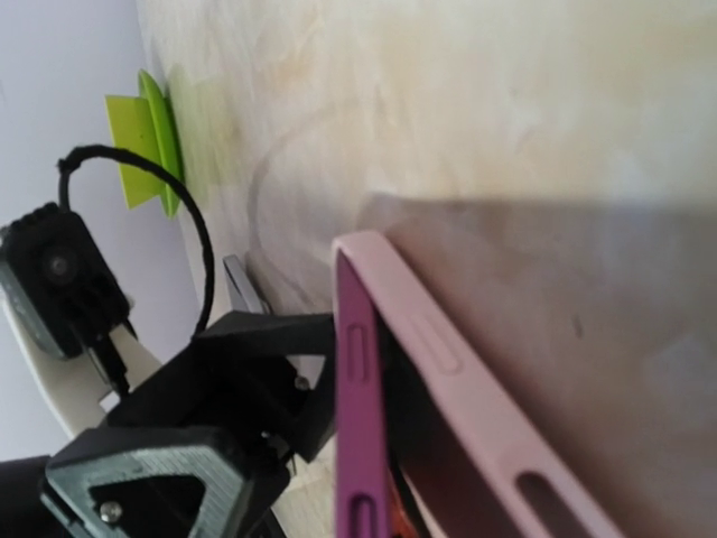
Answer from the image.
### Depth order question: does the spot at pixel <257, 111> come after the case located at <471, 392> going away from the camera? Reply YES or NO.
YES.

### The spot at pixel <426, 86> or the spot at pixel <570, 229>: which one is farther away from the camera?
The spot at pixel <426, 86>.

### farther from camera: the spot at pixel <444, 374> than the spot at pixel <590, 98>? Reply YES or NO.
YES.

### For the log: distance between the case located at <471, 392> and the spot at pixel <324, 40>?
10.6 cm.

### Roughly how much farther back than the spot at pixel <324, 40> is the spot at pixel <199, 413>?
6.4 cm.

